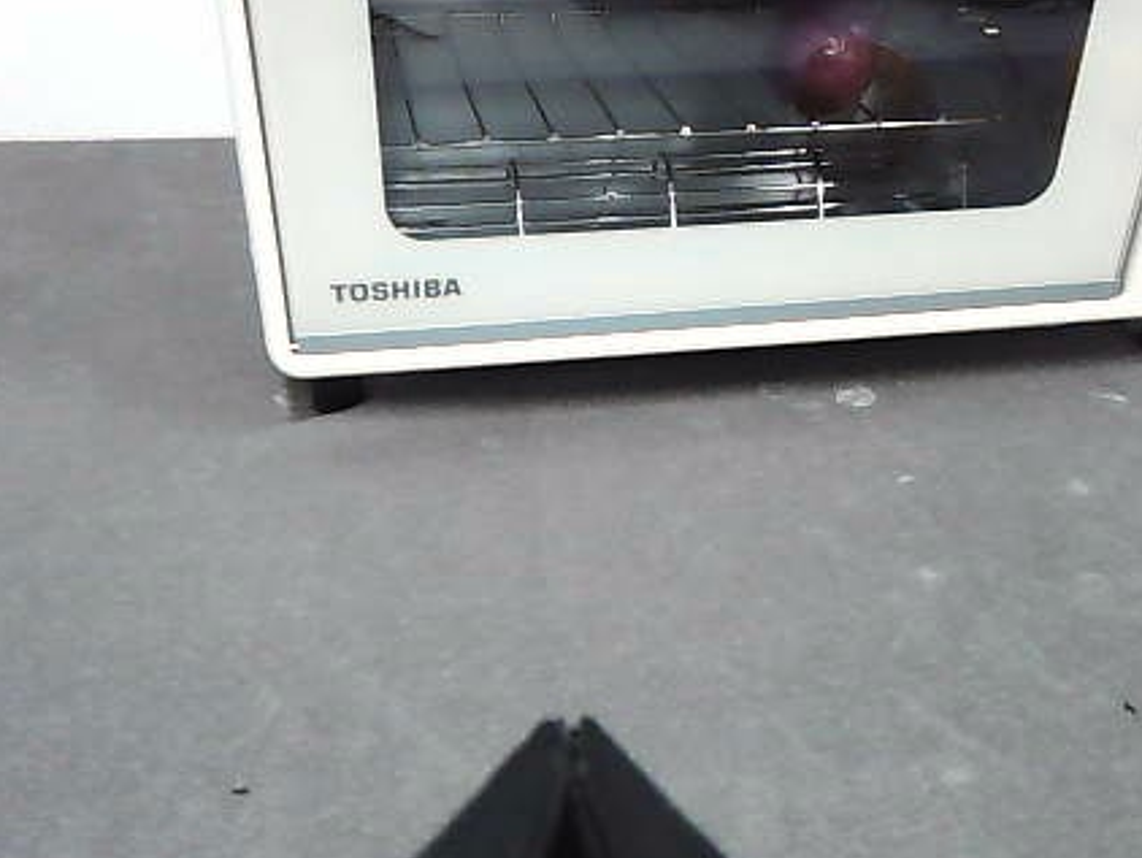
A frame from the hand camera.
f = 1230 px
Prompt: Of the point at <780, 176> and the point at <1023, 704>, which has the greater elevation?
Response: The point at <780, 176>

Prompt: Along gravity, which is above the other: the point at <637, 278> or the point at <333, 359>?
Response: The point at <637, 278>

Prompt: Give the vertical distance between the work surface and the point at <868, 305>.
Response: About 3.8 centimeters

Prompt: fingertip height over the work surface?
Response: About 11.9 centimeters

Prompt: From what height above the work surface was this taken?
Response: About 21.2 centimeters

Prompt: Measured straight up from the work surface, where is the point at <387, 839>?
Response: About 0.0 centimeters

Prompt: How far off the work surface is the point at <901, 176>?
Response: About 8.2 centimeters

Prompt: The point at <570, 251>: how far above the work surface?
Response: About 6.3 centimeters

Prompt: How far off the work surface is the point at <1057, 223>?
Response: About 6.4 centimeters

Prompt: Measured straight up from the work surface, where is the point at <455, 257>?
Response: About 6.4 centimeters

